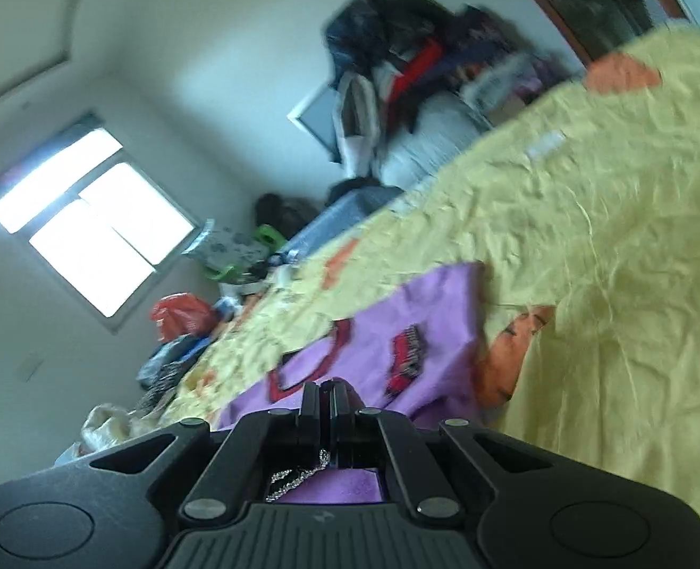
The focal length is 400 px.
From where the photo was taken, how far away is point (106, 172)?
2.58 m

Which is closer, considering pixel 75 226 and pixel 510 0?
pixel 510 0

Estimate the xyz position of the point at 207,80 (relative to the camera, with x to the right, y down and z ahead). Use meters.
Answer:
(-1.085, -1.608, 2.664)

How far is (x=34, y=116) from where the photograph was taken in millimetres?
2243

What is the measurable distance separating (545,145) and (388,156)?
167.9 cm

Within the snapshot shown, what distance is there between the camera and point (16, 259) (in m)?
1.94

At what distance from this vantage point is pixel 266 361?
0.66m

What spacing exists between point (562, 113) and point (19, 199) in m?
3.11

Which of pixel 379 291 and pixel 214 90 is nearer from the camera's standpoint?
pixel 379 291

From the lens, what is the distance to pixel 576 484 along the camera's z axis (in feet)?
0.19

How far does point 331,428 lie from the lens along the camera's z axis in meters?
0.10

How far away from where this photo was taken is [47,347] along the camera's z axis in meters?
1.91

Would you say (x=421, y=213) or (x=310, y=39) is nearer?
(x=421, y=213)

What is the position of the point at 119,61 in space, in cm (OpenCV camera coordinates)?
(-201.2, -203.0, 271.1)

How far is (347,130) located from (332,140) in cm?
88.1

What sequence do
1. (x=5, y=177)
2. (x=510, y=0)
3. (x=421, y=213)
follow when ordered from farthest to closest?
1. (x=5, y=177)
2. (x=510, y=0)
3. (x=421, y=213)

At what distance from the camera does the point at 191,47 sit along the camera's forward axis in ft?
8.11

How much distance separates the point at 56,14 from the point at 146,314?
230.9 centimetres

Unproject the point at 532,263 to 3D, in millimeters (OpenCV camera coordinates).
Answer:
(150, -18, 301)

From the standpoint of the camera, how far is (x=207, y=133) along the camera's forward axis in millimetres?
3041

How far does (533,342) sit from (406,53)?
5.890 feet

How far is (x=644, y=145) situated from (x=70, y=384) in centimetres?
266.1

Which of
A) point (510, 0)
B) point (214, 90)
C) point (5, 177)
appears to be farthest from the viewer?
point (214, 90)
